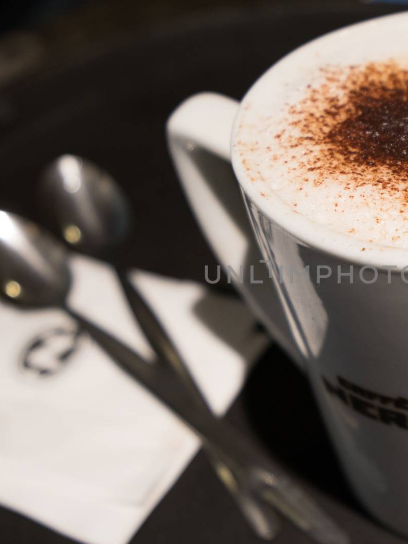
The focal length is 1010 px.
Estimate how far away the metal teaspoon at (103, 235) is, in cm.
35.6
